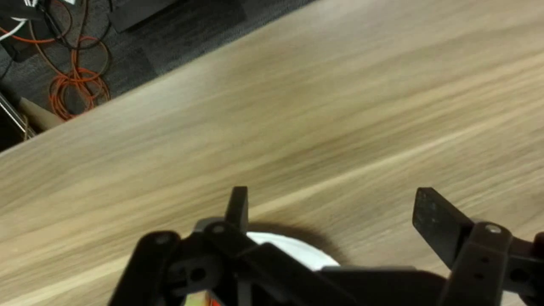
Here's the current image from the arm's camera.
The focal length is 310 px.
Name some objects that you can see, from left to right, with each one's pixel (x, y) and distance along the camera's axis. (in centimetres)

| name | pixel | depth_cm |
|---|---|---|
| black cable | [49, 21] | 118.8 |
| orange cable | [89, 84] | 127.4 |

